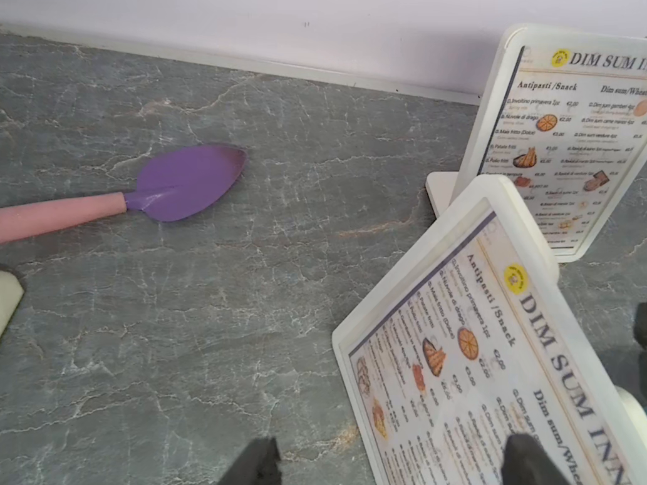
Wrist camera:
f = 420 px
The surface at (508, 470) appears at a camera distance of 9.0 cm.
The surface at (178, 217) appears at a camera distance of 40.9 cm.
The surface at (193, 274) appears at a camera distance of 39.4 cm.
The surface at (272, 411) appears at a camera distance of 34.8 cm.
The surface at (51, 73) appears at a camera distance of 48.2 cm.
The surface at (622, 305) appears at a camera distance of 41.3 cm.
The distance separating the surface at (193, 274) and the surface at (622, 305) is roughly 43.3 cm.
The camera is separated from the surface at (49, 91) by 47.0 cm.
